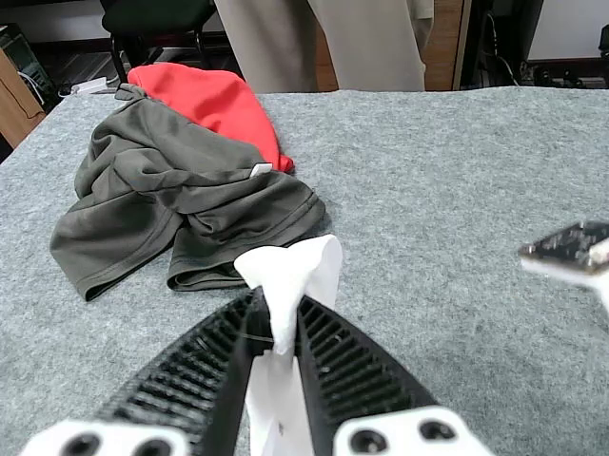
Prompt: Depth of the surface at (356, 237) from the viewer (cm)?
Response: 35.3cm.

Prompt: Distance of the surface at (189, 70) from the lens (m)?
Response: 0.474m.

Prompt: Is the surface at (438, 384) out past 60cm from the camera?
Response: Nope.

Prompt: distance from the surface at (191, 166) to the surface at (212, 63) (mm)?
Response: 1850mm.

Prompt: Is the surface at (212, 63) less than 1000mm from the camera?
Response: Nope.

